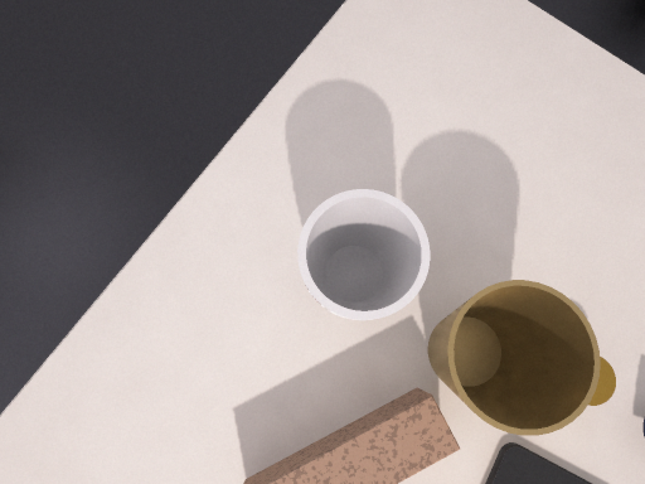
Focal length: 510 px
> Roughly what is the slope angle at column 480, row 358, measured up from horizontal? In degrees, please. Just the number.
0
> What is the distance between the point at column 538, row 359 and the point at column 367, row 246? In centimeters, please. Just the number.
13.5
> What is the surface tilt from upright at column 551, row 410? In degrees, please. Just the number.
6
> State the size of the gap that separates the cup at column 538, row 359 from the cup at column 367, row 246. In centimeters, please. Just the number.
2.3
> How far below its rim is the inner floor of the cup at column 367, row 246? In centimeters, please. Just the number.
9.0
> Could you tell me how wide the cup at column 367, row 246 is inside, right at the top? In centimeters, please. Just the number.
6.4
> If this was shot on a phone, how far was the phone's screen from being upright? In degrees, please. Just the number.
79
